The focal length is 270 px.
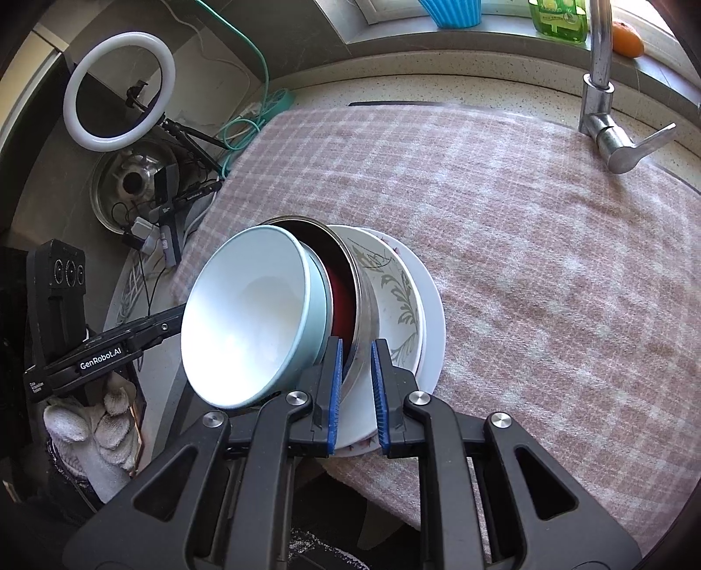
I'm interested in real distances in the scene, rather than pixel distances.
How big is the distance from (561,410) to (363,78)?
62.2 centimetres

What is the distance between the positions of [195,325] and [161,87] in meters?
0.549

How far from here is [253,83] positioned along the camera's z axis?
23.30 inches

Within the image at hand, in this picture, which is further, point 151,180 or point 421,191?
point 151,180

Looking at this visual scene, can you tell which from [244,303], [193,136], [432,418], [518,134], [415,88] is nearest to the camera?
[432,418]

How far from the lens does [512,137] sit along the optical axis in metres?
0.230

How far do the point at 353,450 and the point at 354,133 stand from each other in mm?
375

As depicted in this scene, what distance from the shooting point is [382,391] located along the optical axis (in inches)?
3.41

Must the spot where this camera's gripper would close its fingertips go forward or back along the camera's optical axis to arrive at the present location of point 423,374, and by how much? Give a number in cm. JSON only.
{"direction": "forward", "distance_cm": 3.8}

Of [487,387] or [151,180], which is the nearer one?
[487,387]

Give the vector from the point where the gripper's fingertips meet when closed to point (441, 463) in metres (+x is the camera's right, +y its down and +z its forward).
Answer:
(0.021, 0.007, -0.078)

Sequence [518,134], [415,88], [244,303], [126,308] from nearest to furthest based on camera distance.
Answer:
[244,303] < [518,134] < [415,88] < [126,308]

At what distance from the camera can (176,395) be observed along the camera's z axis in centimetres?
41.8

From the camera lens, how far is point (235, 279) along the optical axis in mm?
168

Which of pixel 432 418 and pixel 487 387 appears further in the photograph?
pixel 487 387

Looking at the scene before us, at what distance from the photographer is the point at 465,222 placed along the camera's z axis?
22.2 cm

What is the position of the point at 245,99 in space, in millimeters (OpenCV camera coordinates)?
(-301, -516, 602)

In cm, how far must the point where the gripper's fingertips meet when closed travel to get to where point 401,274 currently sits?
8.1

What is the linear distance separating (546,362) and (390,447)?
17.0 cm

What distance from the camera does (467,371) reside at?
0.190m

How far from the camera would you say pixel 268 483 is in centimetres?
4.6

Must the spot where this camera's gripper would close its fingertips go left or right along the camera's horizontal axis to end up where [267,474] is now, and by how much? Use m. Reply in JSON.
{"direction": "left", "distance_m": 0.020}

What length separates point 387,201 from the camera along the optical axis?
0.270 m

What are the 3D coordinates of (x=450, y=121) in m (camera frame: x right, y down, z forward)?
(0.122, -0.197, 0.276)

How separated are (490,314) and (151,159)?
0.907 metres

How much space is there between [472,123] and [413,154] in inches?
3.46

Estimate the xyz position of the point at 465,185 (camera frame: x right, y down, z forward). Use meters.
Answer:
(0.111, -0.093, 0.236)
